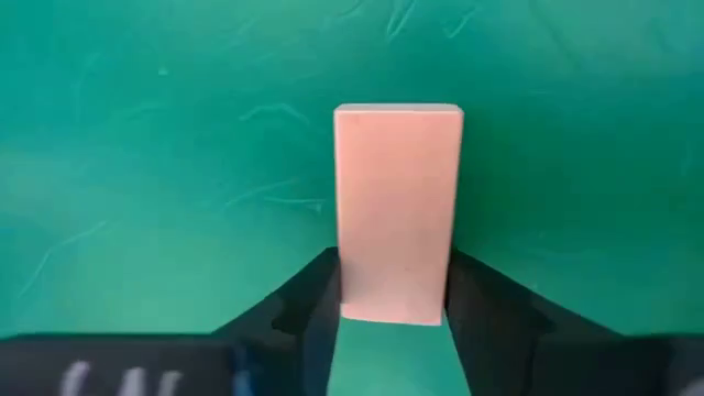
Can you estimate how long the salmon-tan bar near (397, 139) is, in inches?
About 2.3 inches.
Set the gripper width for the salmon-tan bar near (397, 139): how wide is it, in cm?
About 2.9 centimetres.
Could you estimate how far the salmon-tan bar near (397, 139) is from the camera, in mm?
About 83 millimetres.
